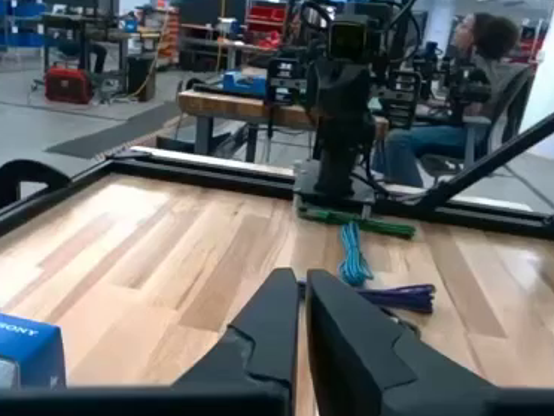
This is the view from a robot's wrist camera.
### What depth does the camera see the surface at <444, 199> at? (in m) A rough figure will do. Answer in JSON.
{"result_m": 0.75}

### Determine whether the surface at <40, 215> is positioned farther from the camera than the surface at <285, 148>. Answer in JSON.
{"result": false}

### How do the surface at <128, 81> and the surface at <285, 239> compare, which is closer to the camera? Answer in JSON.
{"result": "surface at <285, 239>"}

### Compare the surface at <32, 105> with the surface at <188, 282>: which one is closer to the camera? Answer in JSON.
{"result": "surface at <188, 282>"}

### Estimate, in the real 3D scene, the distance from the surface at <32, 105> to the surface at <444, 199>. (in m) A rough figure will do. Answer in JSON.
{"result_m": 5.23}

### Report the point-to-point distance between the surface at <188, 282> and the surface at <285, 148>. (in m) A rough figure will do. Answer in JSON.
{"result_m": 2.14}

